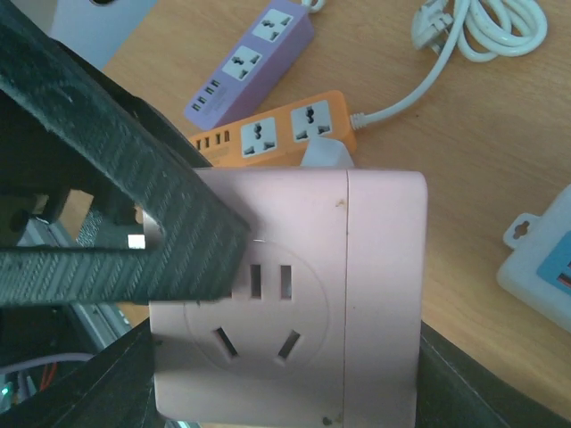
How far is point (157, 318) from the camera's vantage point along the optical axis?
77 mm

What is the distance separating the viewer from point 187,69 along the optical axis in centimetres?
42.7

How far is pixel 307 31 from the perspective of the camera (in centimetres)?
35.6

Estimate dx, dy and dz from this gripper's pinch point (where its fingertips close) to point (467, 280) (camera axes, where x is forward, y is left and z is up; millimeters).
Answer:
(149, -129, -15)

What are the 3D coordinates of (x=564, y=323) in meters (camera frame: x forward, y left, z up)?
(0.201, -0.163, -0.065)

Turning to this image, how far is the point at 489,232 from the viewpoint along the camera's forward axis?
0.249 metres

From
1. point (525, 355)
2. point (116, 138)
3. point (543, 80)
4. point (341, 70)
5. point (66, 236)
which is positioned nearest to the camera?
point (116, 138)

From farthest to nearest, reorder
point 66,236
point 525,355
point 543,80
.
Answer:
point 66,236 > point 543,80 > point 525,355

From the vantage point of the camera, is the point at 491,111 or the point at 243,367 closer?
the point at 243,367

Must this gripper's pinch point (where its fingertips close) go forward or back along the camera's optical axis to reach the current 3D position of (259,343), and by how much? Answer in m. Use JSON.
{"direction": "back", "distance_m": 0.022}

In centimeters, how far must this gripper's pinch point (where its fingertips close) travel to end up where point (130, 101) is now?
10.7

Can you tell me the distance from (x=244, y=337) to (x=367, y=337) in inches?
1.00

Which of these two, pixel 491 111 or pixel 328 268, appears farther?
pixel 491 111

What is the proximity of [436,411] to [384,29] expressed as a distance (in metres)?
0.347

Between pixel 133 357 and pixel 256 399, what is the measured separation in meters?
0.027

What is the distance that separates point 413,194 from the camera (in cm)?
6.8

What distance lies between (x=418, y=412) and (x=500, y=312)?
0.189 meters

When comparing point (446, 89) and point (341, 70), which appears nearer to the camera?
point (446, 89)

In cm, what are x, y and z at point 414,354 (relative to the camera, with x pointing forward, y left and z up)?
(7.1, -2.7, -2.9)

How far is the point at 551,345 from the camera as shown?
8.51 inches

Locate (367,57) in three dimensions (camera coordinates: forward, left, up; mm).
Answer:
(334, -81, 147)

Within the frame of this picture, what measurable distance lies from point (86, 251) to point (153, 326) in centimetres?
2.7

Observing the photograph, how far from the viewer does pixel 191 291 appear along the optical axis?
0.222 ft

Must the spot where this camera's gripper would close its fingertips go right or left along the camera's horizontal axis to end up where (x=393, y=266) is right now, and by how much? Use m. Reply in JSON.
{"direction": "right", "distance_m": 0.021}

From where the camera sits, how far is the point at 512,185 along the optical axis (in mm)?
252

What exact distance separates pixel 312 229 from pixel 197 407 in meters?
0.047

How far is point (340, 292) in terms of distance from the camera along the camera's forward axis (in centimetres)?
7.1
